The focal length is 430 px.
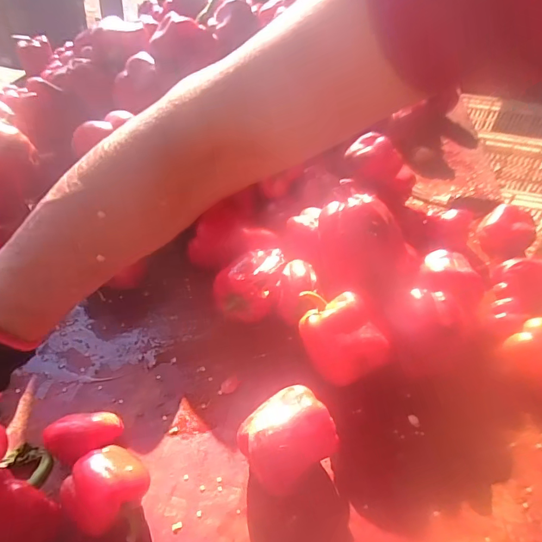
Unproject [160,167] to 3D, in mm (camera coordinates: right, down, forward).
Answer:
(-65, -60, 250)

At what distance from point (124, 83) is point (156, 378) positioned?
1.398 ft

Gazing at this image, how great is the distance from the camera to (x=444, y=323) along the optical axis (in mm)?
492

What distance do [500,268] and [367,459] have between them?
37.4 centimetres

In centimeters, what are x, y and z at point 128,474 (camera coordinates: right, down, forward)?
(-11.8, 16.8, 34.1)

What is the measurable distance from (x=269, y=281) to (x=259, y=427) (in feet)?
0.708

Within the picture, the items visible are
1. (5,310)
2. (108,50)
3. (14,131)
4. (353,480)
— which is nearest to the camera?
(5,310)

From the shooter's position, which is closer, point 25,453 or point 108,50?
point 25,453

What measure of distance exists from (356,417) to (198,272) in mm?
281

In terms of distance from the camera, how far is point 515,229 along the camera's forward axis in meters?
0.724

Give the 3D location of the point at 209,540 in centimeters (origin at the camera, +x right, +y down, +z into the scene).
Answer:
(-5.5, 23.5, 36.3)

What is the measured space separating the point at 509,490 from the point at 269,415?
0.849 feet

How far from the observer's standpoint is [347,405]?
47.9 centimetres

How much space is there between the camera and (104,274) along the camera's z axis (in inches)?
10.25

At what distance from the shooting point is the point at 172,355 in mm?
499

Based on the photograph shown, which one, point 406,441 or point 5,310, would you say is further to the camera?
point 406,441

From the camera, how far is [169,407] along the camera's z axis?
45.1 cm

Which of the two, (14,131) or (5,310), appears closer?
(5,310)

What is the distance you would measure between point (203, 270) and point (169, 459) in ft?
0.857

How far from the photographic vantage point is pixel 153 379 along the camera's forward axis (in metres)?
0.473

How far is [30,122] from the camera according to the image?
60.1cm

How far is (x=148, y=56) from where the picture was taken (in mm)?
643

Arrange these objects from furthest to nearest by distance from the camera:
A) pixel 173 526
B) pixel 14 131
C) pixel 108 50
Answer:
1. pixel 108 50
2. pixel 14 131
3. pixel 173 526
